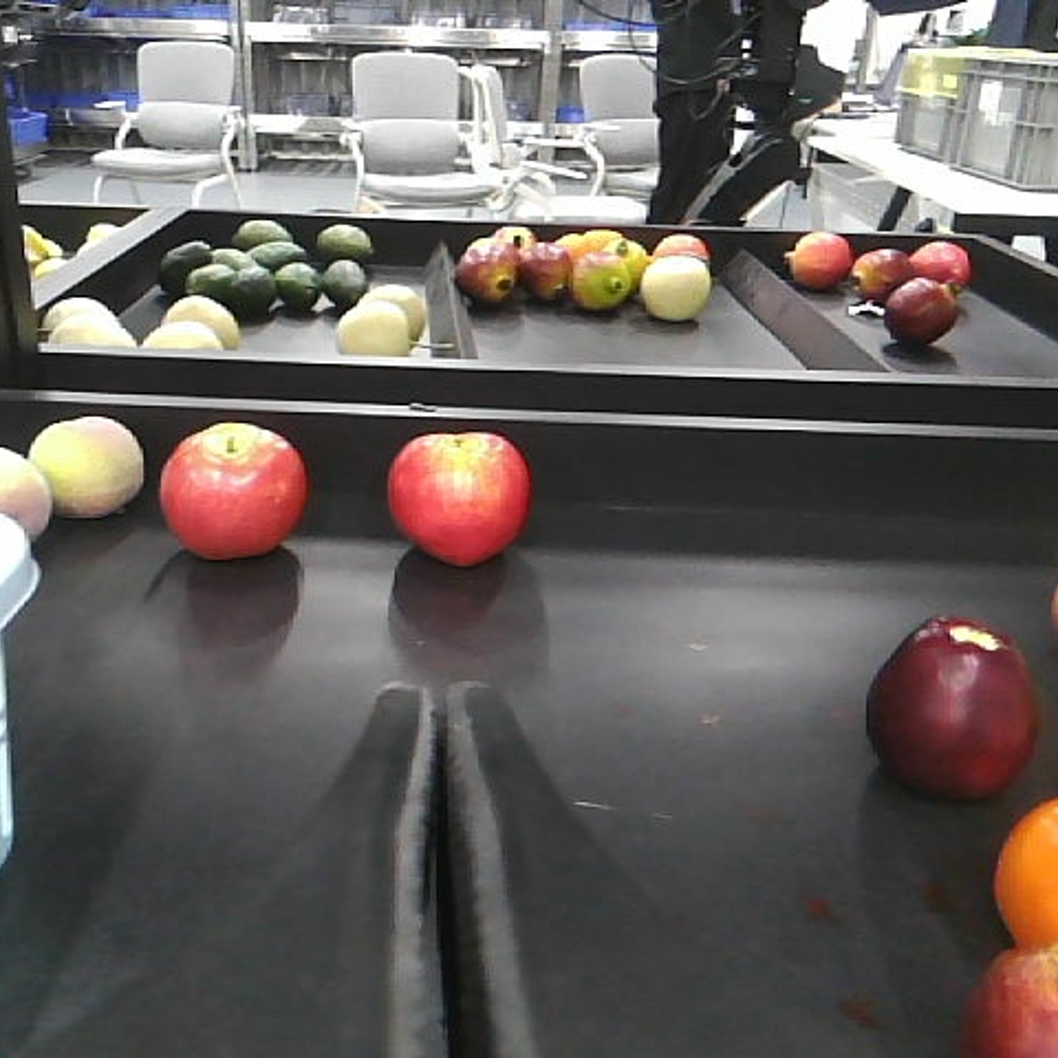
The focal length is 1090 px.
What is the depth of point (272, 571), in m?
0.746
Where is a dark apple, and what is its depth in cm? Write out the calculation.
Position in the image: (951, 706)
Endpoints: (916, 790), (995, 632)
Span in pixels = √((995 − 916)² + (790 − 632)²) = 177 px
Actual span ≈ 8.5 cm
Distance = focal length × actual span / span in pixels = 1090 × 8.5 / 177 = 52.3 cm
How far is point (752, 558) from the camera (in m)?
0.784
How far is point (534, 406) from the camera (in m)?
0.946
